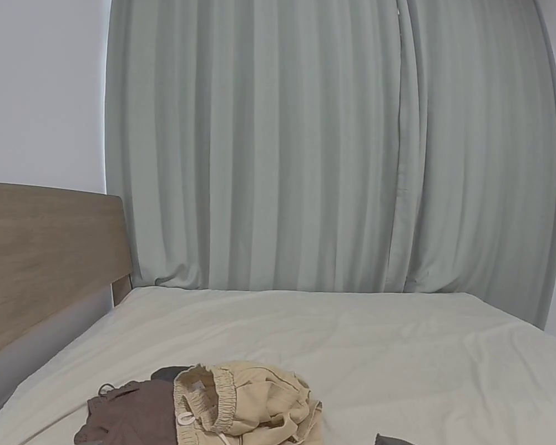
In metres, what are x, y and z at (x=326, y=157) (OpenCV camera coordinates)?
(0.247, -0.333, 1.506)

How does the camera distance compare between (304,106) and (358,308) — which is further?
(304,106)

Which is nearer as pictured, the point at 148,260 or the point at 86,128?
the point at 86,128

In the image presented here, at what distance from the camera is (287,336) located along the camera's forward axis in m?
0.871

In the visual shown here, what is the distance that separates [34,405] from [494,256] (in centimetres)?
228.3

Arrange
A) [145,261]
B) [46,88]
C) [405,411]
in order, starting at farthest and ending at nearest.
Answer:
1. [145,261]
2. [46,88]
3. [405,411]

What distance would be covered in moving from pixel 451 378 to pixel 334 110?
1.285m

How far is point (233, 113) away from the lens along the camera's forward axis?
4.727ft

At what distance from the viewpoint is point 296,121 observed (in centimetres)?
146.3

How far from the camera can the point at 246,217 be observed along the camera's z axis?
1455 mm

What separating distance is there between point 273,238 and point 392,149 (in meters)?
0.792

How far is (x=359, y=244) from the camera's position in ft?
5.139

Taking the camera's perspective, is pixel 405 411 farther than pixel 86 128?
No

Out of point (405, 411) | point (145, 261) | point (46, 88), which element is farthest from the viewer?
point (145, 261)

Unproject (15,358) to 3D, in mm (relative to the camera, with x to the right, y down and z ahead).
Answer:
(-687, 314, 501)

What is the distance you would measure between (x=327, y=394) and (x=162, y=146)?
1.282m

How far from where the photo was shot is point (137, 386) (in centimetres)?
45.1

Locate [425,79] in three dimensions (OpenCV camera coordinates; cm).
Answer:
(80.0, -80.2, 149.1)

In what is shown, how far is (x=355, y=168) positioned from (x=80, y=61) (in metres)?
1.385

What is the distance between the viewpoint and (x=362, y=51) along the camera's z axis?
4.921 feet

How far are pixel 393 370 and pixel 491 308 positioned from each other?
1.096 m

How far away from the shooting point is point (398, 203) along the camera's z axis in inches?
60.12

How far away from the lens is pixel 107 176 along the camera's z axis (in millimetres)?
1300
